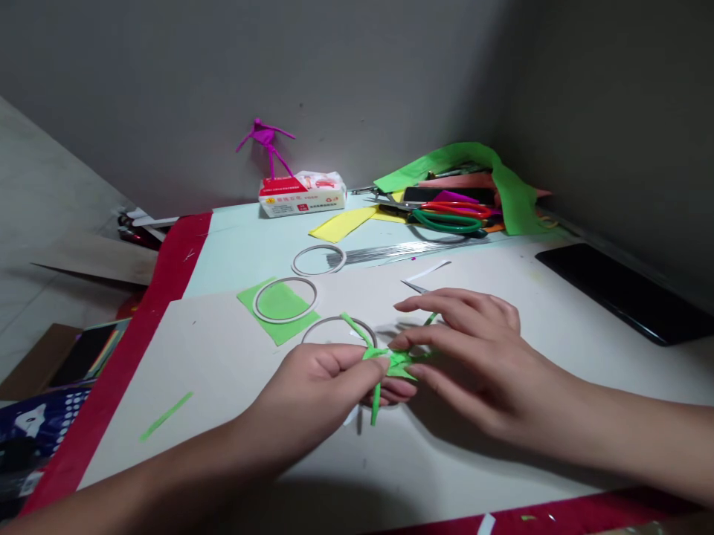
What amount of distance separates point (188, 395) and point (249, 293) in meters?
0.152

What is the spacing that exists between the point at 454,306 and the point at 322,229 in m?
0.318

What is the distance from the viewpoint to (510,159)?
0.455m

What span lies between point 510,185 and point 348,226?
0.935 ft

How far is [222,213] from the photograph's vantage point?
1.608 ft

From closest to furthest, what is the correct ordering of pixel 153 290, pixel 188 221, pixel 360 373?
pixel 360 373, pixel 153 290, pixel 188 221

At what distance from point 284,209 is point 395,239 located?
0.797 ft

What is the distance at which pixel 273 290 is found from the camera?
0.311 metres

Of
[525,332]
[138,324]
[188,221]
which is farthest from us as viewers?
[188,221]

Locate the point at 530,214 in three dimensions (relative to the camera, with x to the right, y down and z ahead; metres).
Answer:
(0.275, -0.112, 0.378)

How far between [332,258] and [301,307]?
122 mm

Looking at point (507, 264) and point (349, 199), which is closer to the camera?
point (507, 264)

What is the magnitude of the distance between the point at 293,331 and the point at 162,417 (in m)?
0.150

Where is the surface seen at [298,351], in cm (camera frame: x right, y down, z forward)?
(-4.2, 8.0, 16.5)

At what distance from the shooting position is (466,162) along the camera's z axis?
507mm

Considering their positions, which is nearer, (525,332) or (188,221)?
(525,332)

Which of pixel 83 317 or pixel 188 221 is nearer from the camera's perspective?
pixel 188 221

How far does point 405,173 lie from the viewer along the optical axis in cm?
50.7

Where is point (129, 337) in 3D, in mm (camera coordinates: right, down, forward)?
(-292, 120, 287)

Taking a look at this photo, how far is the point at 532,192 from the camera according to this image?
391 mm

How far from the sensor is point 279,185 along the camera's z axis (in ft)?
1.419

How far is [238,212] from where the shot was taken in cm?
49.5

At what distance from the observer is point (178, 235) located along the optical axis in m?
0.470
